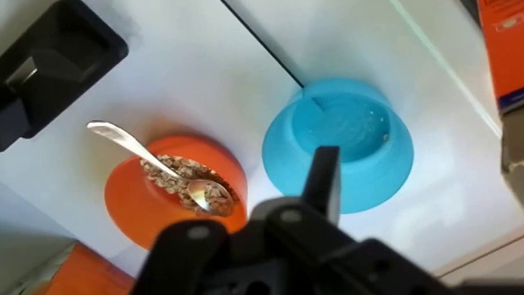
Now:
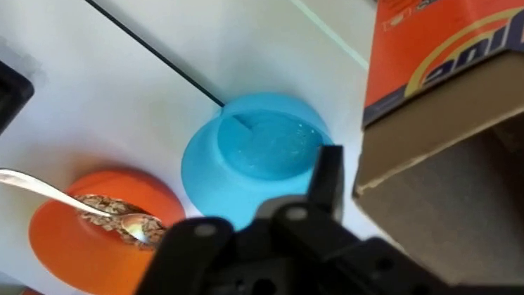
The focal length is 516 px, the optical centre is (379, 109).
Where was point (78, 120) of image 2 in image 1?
[163, 84]
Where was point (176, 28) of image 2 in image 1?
[273, 8]
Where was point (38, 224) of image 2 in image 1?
[113, 179]
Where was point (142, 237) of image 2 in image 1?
[203, 203]
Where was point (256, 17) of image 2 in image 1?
[349, 7]
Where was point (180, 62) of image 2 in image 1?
[270, 41]
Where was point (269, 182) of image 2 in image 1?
hidden
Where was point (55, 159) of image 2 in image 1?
[135, 119]
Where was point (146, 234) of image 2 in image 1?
[207, 200]
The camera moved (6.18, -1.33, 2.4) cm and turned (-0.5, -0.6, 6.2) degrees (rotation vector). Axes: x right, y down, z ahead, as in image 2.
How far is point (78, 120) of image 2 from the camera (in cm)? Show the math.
Same point in image 1: (163, 84)
Lens distortion: small
With the camera's turn undone = (163, 84) rotated by (0.5, 0.6, -6.2) degrees = (168, 103)
Disparity in x = 168 - 78 = 90 px
Pixels from centre = 168 - 379 = -211 px
Depth = (focal length * move right - pixels from centre * move ahead) / disparity = (516 * 6.18 - (-211) * 2.4) / 90 = (3188.88 - (-506.4)) / 90 = 3695.28 / 90 = 41.1 cm
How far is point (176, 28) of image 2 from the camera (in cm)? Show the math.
Same point in image 1: (273, 8)
Lens distortion: small
With the camera's turn undone = (273, 8) rotated by (0.5, 0.6, -6.2) degrees = (268, 15)
Disparity in x = 268 - 176 = 92 px
Pixels from centre = 268 - 379 = -111 px
Depth = (focal length * move right - pixels from centre * move ahead) / disparity = (516 * 6.18 - (-111) * 2.4) / 92 = (3188.88 - (-266.4)) / 92 = 3455.28 / 92 = 37.6 cm
